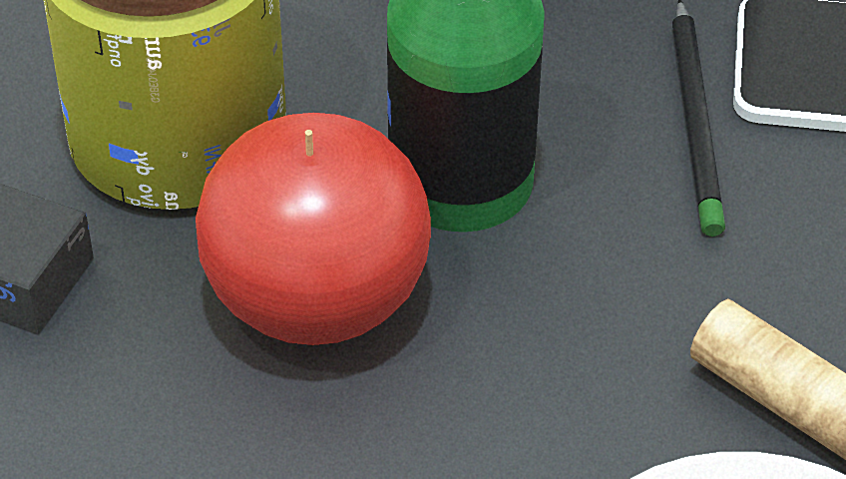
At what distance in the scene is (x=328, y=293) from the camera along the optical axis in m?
0.71

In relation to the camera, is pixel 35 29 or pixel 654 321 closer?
pixel 654 321

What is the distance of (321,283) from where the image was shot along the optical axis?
711mm

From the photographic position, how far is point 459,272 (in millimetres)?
783

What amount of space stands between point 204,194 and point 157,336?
0.201ft

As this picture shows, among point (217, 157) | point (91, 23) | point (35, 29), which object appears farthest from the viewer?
point (35, 29)

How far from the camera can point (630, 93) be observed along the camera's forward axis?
0.85m

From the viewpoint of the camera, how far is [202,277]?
0.78m

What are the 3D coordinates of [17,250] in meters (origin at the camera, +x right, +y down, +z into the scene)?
(-0.143, 0.004, 0.755)

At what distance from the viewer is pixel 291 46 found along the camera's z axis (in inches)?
33.95

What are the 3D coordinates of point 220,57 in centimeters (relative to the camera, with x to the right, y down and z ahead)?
(-7.1, -6.4, 74.7)

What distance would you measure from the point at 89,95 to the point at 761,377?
0.26m

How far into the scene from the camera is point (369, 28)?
869 millimetres

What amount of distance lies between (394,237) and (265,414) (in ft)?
0.26

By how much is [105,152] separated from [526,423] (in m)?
0.18

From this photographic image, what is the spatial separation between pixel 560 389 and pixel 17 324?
7.68 inches

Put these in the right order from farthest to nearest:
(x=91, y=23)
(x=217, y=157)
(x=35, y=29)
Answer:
(x=35, y=29) > (x=217, y=157) > (x=91, y=23)

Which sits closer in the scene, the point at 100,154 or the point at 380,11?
the point at 100,154

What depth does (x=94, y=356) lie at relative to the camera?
75.7 centimetres

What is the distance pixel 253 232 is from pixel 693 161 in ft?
0.63

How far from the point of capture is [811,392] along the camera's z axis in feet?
2.36

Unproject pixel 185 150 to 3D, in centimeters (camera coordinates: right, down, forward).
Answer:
(-8.6, -3.2, 77.2)
